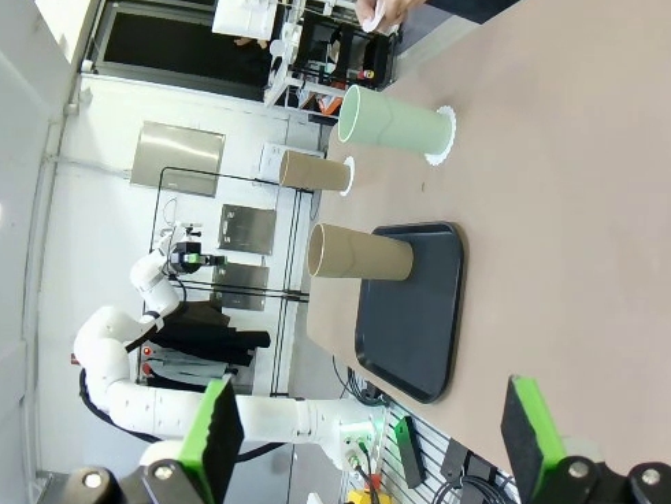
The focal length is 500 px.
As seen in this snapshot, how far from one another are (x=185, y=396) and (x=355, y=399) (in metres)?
0.43

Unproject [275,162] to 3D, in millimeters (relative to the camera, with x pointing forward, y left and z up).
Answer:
(4675, 577, 866)

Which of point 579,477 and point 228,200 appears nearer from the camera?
point 579,477

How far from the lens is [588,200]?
45.0 centimetres

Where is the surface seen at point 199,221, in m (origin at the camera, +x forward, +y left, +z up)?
(4.489, 1.280, 0.289)

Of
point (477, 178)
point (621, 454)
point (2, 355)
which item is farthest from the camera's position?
point (2, 355)

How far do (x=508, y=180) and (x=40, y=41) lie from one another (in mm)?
3866

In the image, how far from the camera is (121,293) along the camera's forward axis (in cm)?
427.7

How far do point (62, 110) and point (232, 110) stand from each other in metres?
1.67

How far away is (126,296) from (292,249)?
165.4cm

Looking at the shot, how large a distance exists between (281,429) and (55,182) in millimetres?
4044

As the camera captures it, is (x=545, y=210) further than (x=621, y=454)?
Yes

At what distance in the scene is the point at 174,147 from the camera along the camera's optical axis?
14.428 ft

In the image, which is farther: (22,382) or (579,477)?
(22,382)

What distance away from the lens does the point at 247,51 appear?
462.1cm

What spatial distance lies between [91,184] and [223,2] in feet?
7.18

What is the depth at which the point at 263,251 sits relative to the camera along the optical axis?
4661 millimetres

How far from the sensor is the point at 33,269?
3.84m

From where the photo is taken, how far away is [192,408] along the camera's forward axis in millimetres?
1053

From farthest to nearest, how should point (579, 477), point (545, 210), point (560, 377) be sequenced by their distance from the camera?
point (545, 210) > point (560, 377) > point (579, 477)

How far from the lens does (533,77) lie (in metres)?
0.55

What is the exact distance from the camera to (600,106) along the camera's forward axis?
440mm

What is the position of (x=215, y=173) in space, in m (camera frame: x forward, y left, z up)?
(4.516, 1.134, 0.744)
